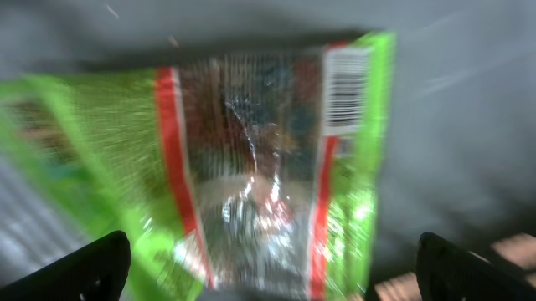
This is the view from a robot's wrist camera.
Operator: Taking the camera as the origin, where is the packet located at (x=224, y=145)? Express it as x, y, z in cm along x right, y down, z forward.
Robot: (-2.3, -0.3, 14.0)
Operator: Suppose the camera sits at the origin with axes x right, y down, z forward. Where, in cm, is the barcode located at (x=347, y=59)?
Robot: (3.6, -4.2, 12.5)
